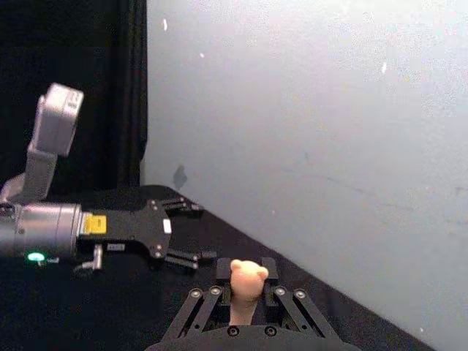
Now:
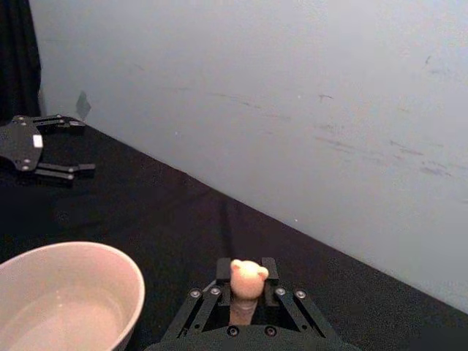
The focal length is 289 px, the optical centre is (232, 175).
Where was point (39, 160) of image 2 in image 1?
[168, 246]
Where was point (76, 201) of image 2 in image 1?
[177, 279]
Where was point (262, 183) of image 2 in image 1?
[376, 277]
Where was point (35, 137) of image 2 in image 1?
[165, 221]
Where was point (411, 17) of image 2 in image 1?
out of view
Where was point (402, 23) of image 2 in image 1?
out of view
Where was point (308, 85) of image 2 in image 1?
[440, 175]
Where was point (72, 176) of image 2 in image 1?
[196, 265]
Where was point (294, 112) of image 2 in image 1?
[420, 203]
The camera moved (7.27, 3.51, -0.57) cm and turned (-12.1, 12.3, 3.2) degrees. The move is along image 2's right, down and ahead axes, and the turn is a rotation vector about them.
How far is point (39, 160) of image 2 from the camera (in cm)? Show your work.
Same point in image 1: (168, 246)
Lens distortion: small
Without the rotation = (168, 246) rotated by (12.1, -12.3, -3.2) degrees = (104, 192)
Disparity in x = 104 - 39 = 65 px
Pixels from centre = 104 - 232 = -128 px
Depth = (focal length * move right - pixels from centre * move ahead) / disparity = (289 * 7.27 - (-128) * (-0.57)) / 65 = (2101.03 - 72.96) / 65 = 2028.07 / 65 = 31.2 cm
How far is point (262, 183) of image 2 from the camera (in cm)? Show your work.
Same point in image 1: (376, 277)
Lens distortion: small
Without the rotation = (376, 277) rotated by (12.1, -12.3, -3.2) degrees = (304, 202)
Disparity in x = 304 - 262 = 42 px
Pixels from centre = 304 - 232 = 72 px
Depth = (focal length * move right - pixels from centre * move ahead) / disparity = (289 * 7.27 - 72 * (-0.57)) / 42 = (2101.03 - (-41.04)) / 42 = 2142.07 / 42 = 51.0 cm
